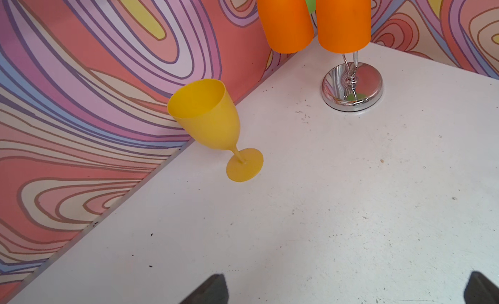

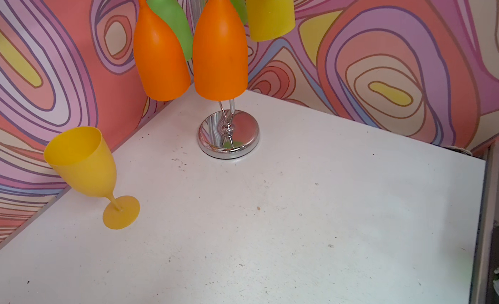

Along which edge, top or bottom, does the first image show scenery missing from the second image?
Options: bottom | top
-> bottom
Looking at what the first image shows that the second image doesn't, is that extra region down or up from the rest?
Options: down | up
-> down
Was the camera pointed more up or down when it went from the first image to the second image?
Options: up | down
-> up
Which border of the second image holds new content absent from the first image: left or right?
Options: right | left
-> right
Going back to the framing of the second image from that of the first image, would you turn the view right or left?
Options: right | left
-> right
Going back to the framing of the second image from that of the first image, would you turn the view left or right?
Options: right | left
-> right
